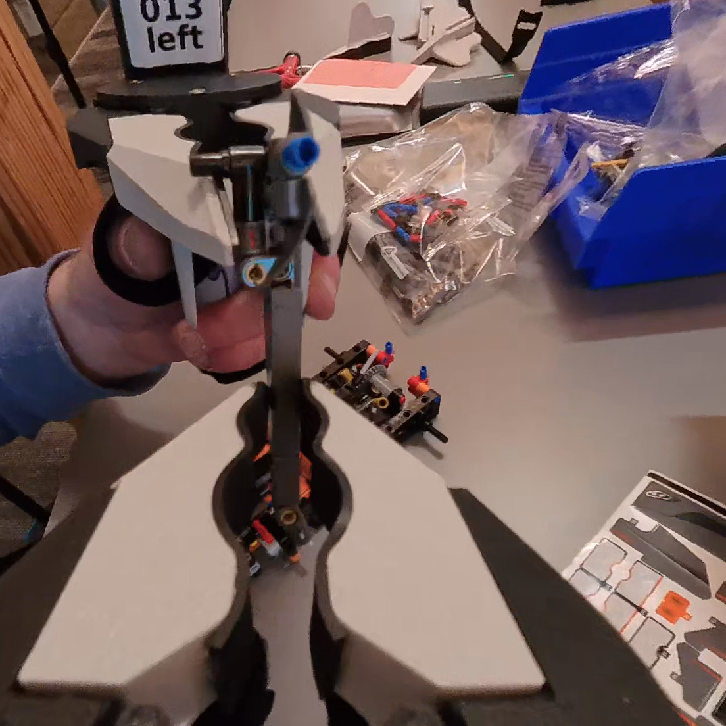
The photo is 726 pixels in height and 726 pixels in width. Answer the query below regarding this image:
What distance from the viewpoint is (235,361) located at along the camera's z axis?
0.796ft

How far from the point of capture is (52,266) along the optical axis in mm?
314

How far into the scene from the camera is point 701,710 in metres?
0.25

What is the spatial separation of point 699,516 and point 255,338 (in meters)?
0.26

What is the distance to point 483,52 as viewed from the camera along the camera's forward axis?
74.5 centimetres

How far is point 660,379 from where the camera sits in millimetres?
384

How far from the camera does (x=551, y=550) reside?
1.014ft

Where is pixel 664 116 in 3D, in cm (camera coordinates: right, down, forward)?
(17.4, -14.1, 37.3)

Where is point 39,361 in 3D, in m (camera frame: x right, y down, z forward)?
(-0.205, 0.000, 0.308)

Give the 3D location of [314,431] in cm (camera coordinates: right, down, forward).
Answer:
(-1.2, 1.6, 11.9)

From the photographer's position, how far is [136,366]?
0.30 meters

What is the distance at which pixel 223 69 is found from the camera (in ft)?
0.80

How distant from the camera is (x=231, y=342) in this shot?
233 mm

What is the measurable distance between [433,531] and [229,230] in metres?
0.08

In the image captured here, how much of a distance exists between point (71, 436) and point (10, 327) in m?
1.22
